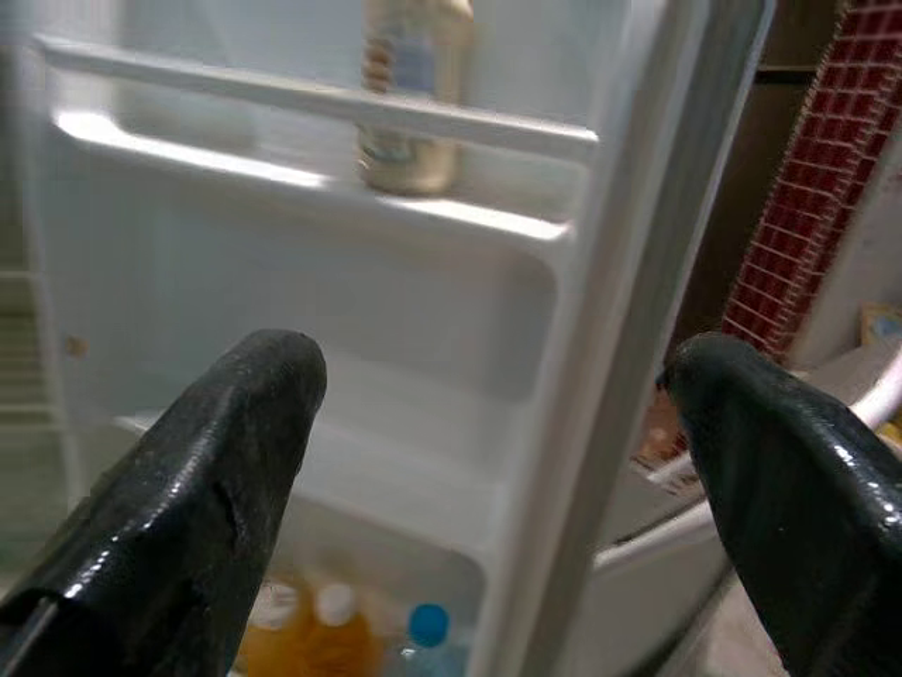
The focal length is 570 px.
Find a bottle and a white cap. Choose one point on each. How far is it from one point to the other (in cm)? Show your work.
Bottle: at (417, 38), depth: about 26.4 cm
White cap: at (336, 600), depth: about 41.8 cm
Offset across the image: about 34.0 cm
Depth offset = 41.8 - 26.4 = 15.4 cm
Total distance = sqrt(offset across the image^2 + depth offset^2) = sqrt(34.0^2 + 15.4^2) = 37.3 cm
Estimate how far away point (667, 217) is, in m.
0.234
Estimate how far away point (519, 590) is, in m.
0.315
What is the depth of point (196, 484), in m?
0.060
